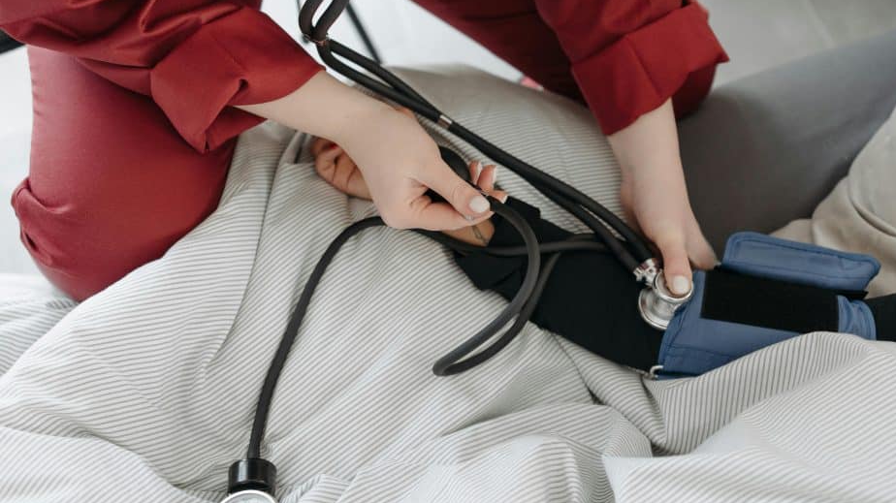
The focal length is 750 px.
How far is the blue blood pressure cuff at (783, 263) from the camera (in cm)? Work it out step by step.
Edge pixels: (653, 371), (879, 264)
True size: about 24.4 cm
Apparent size = sqrt((879 - 653)^2 + (371 - 264)^2) = 250 px
Depth = focal length * true size / apparent size = 750 * 24.4 / 250 = 73.2 cm
